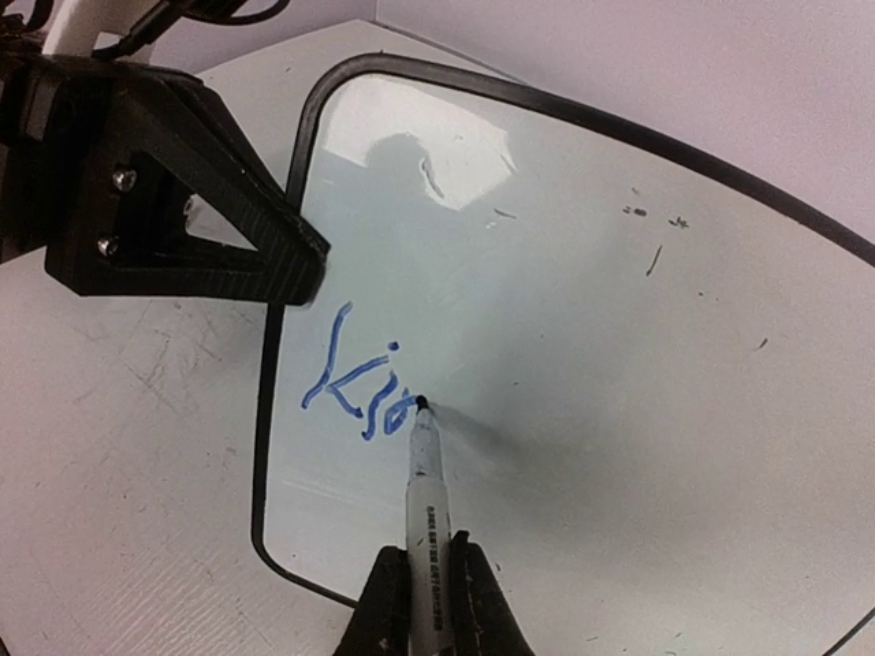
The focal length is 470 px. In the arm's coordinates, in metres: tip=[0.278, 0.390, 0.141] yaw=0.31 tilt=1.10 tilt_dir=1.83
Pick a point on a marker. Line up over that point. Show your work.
Marker: at (425, 477)
Going straight down, the gripper lands at: (437, 567)
Offset right in the image: about -0.002 m
Offset up in the image: about 0.021 m
Image right, in the arm's axes = (cos(yaw), sin(yaw)) = (cos(0.31), sin(0.31)) = (0.952, 0.305)
Image up, in the arm's axes = (-sin(yaw), cos(yaw)) = (-0.305, 0.952)
Move = offset right * image right + offset up * image up = -0.002 * (0.952, 0.305) + 0.021 * (-0.305, 0.952) = (-0.008, 0.019) m
Target = tip + move = (0.278, 0.390) + (-0.008, 0.019) = (0.270, 0.409) m
Distance to move = sqrt((-0.008)^2 + 0.019^2) = 0.021 m
Lined up before the move (within 0.02 m)? 0.021 >= 0.02, so no
